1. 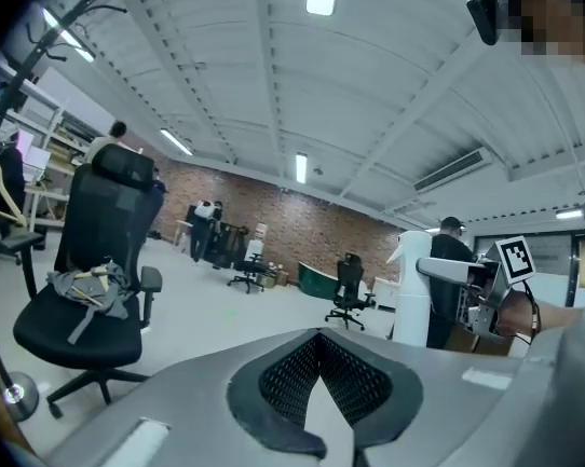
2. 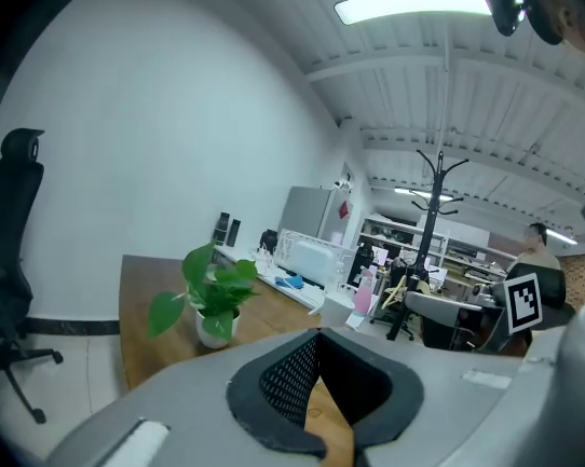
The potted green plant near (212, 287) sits 1.1 ft from the camera.
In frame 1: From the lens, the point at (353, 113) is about 6.0 ft away.
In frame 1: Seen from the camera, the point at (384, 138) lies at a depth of 6.2 ft.
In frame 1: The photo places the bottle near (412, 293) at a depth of 0.6 ft.
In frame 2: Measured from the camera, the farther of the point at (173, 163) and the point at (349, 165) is the point at (349, 165).
